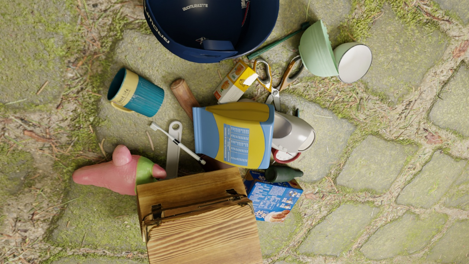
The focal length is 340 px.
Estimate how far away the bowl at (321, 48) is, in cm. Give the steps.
Edges: (317, 20), (333, 76)
Real span ≈ 15.1 cm
Span in pixels = sqrt((333 - 317)^2 + (76 - 20)^2) = 58 px
Distance = focal length * real span / span in pixels = 340 * 15.1 / 58 = 88.5 cm
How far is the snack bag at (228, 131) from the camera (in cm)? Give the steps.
Edges: (193, 133), (273, 133)
Real span ≈ 20.7 cm
Span in pixels = 273 - 193 = 80 px
Distance = focal length * real span / span in pixels = 340 * 20.7 / 80 = 88.0 cm
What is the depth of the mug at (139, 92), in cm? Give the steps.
Edges: (111, 82), (160, 107)
Real span ≈ 13.0 cm
Span in pixels = sqrt((160 - 111)^2 + (107 - 82)^2) = 55 px
Distance = focal length * real span / span in pixels = 340 * 13.0 / 55 = 80.4 cm
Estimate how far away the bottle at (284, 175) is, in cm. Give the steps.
Edges: (264, 173), (303, 173)
Real span ≈ 13.0 cm
Span in pixels = 303 - 264 = 39 px
Distance = focal length * real span / span in pixels = 340 * 13.0 / 39 = 113.3 cm
